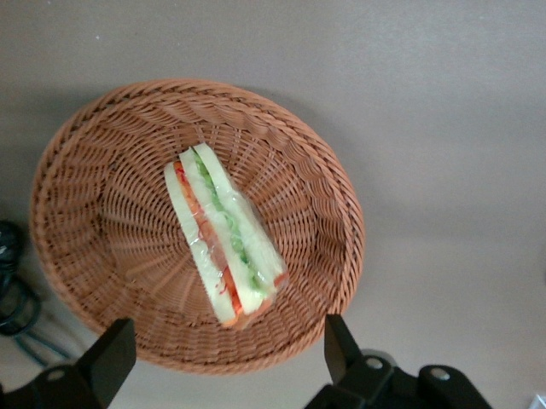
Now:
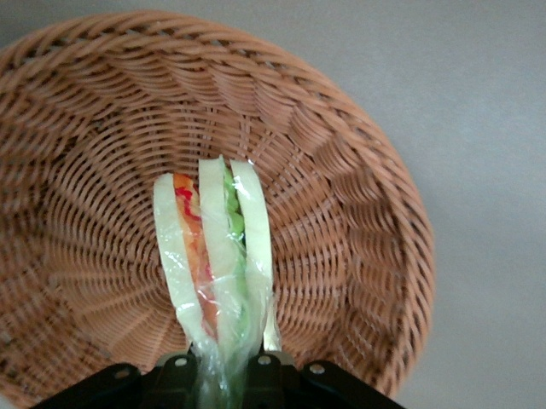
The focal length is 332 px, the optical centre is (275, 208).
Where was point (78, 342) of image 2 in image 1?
[160, 312]
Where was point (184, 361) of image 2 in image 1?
on the gripper
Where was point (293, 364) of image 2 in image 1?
on the gripper
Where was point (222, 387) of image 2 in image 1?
on the gripper
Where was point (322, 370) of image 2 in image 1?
on the gripper
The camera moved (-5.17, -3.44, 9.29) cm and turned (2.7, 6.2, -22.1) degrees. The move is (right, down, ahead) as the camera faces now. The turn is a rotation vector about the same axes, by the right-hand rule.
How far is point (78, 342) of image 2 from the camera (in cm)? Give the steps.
Match in image 1: (160, 312)
Lens distortion: small
Corrected for the turn = (160, 312) rotated by (-2.7, -6.2, 22.1) degrees = (81, 273)
Shift in y = 273 - 342 = -69 px
Pixels from centre = 273 - 208 = 65 px
Depth = (focal length * move down - pixels from centre * move ahead) / shift = (332 * (-3.44) - 65 * 9.29) / (-69) = (-1142.08 - 603.85) / (-69) = -1745.93 / (-69) = 25.3 cm
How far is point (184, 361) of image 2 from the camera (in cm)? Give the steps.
Match in image 1: it moves with the camera, so can't triangulate
Estimated depth: about 11.0 cm
